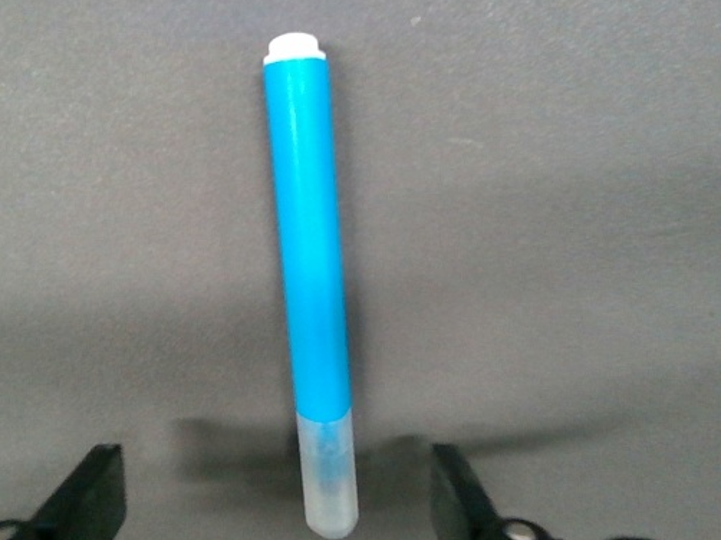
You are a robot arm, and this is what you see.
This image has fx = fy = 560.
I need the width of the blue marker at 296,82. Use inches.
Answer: 0.6 inches
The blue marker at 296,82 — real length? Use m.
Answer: 0.135 meters
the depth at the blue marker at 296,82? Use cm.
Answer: 12.7 centimeters
